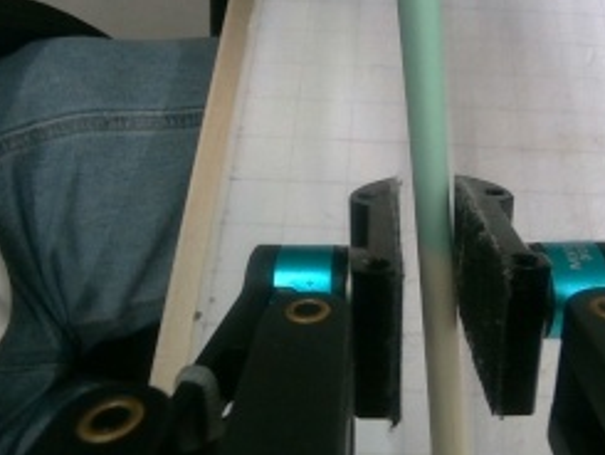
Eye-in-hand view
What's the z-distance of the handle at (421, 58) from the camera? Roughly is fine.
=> 9 cm.
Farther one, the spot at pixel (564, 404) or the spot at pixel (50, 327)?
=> The spot at pixel (50, 327).
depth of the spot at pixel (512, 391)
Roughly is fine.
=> 8 cm.
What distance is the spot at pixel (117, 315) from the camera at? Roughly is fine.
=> 34 cm.
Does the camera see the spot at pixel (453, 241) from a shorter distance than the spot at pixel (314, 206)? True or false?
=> True.
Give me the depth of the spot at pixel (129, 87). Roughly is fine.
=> 31 cm.
